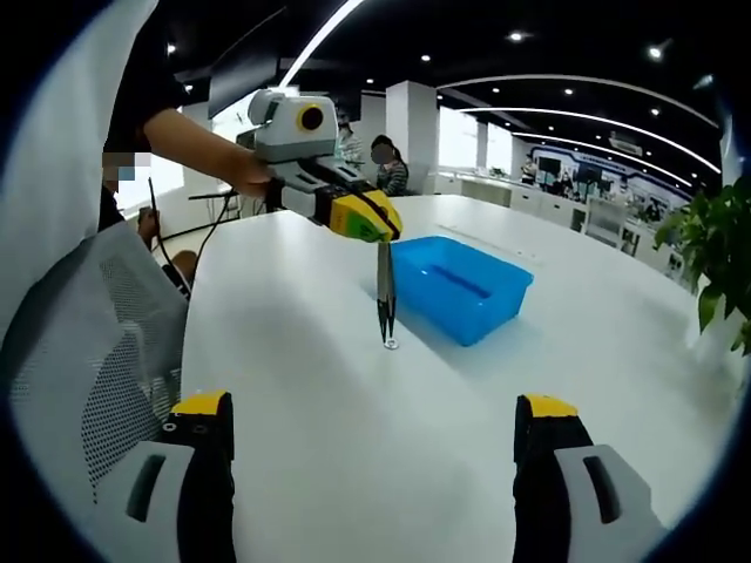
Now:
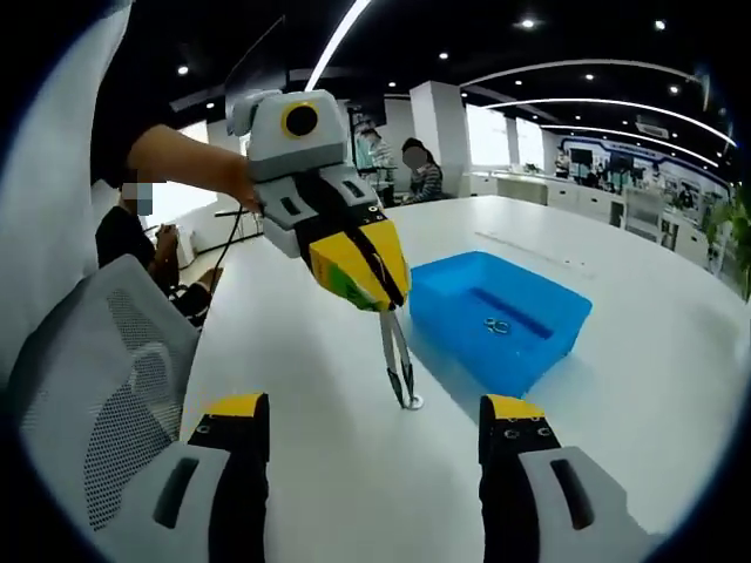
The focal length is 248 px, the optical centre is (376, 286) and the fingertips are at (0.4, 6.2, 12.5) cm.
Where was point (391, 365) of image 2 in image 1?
[382, 294]
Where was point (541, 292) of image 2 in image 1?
[489, 268]
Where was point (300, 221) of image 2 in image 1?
[318, 188]
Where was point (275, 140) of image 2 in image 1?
[289, 131]
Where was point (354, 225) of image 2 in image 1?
[359, 192]
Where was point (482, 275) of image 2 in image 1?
[444, 256]
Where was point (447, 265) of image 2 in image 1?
[415, 244]
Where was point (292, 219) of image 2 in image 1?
[312, 187]
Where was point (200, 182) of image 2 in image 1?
[200, 164]
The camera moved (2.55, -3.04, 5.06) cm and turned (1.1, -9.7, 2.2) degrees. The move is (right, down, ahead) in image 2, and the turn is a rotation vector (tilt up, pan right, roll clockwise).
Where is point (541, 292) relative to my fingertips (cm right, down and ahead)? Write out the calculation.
In image 1: (489, 268)
Lens distortion: too large to triangulate
Estimated depth ≈ 21.7 cm
Right of the camera ≈ 17.2 cm
Down from the camera ≈ 0.7 cm
Offset = (right, down, depth) − fingertips = (17.2, 0.7, 21.7) − (0.4, 6.2, 12.5) = (16.8, -5.5, 9.2) cm
Between the fingers? no
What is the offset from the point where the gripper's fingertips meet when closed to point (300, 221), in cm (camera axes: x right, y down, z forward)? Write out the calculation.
In image 1: (318, 188)
Lens distortion: small
Corrected for the turn = (318, 188) rotated by (-1.1, 9.7, -2.2) degrees = (358, 197)
Parallax in x = 358 − 300 = 58 px
Pixels from centre = 358 − 376 = -18 px
Depth = (focal length × move right − pixels from centre × move ahead) ÷ parallax = (248 × 2.55 − (-18) × 5.06) ÷ 58 = (632.4 − (-91.08)) ÷ 58 = 723.48 ÷ 58 = 12.5 cm
Right of the camera ≈ -4.0 cm
Down from the camera ≈ -3.5 cm
Offset = (right, down, depth) − fingertips = (-4.0, -3.5, 12.5) − (0.4, 6.2, 12.5) = (-4.4, -9.7, 0.0) cm
Between the fingers? no
